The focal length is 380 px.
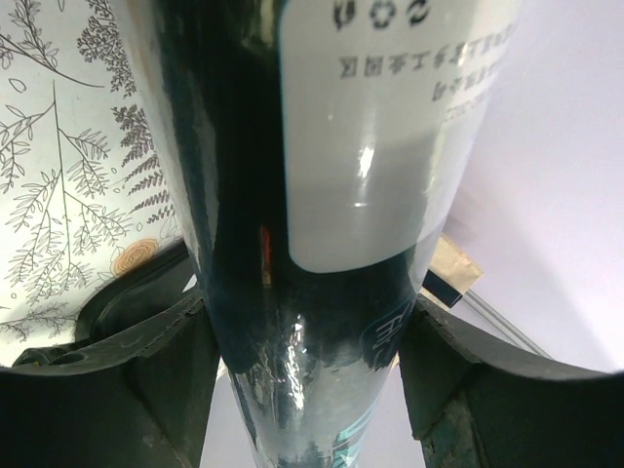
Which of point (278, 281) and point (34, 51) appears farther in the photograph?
point (34, 51)

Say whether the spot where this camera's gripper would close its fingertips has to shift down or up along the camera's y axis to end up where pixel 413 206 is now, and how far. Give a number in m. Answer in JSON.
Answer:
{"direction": "up", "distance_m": 0.026}

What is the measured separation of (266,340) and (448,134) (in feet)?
0.207

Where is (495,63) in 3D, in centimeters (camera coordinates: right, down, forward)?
(3.2, -3.0, 6.6)

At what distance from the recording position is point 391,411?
893mm

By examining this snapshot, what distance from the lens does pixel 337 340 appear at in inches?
3.73

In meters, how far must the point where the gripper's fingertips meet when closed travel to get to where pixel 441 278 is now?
0.682

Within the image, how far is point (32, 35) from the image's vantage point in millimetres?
145

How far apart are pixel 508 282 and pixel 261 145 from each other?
963mm

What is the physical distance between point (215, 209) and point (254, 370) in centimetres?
5.4

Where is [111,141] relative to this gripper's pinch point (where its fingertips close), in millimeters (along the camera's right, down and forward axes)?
(-108, -72, 57)

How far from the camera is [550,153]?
0.629 metres

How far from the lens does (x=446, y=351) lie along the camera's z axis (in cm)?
8.7

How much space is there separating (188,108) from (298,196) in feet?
0.076

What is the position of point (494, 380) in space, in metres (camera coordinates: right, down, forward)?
(0.031, 0.024, 0.064)

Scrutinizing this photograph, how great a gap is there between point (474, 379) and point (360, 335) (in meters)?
0.031

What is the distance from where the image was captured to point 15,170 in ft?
0.577

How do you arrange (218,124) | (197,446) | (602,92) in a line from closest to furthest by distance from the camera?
(218,124), (197,446), (602,92)

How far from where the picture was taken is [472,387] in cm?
7.3

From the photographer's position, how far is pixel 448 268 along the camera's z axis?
30.41 inches

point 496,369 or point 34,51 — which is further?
point 34,51

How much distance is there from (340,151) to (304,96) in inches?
0.43

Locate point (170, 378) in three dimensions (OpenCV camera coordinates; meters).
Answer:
(-0.033, 0.033, 0.087)

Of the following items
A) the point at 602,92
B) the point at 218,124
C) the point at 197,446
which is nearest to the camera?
the point at 218,124

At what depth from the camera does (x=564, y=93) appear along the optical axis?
0.558 meters

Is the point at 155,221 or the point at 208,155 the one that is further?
the point at 155,221

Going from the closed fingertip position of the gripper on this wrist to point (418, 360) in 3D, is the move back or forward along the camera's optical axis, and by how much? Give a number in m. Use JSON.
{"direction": "back", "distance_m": 0.041}
